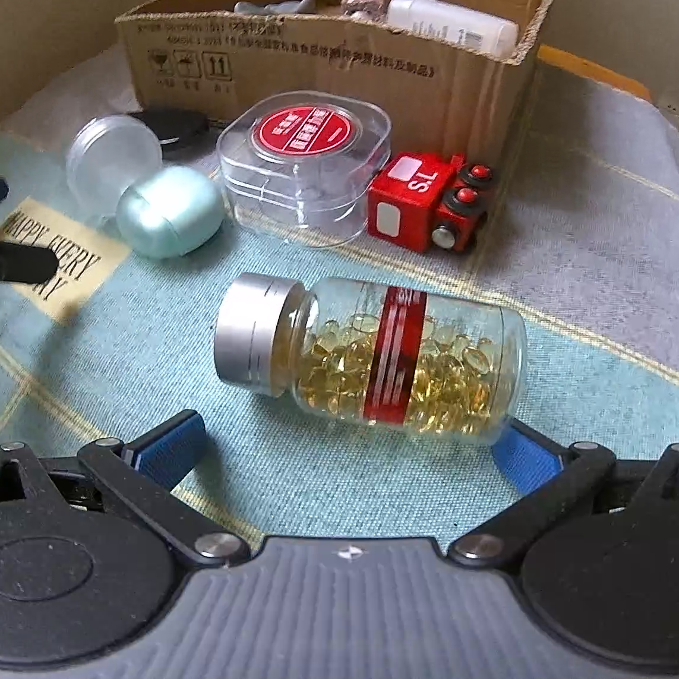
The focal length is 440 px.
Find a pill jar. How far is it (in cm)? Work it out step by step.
Position in the image: (374, 359)
Endpoints: (216, 326), (524, 380)
Size in pixels = √((524 − 216)² + (380 − 326)²) = 313 px
Physical size ≈ 9.4 cm
Depth = focal length × physical size ÷ size in pixels = 440 × 9.4 ÷ 313 = 13.2 cm
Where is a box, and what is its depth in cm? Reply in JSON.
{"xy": [306, 68], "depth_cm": 20.3}
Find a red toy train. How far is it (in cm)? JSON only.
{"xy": [425, 205], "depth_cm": 17.8}
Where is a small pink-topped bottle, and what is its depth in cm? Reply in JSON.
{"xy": [362, 3], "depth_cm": 28.4}
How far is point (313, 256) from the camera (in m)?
0.199
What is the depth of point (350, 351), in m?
0.127
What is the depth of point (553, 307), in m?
0.185
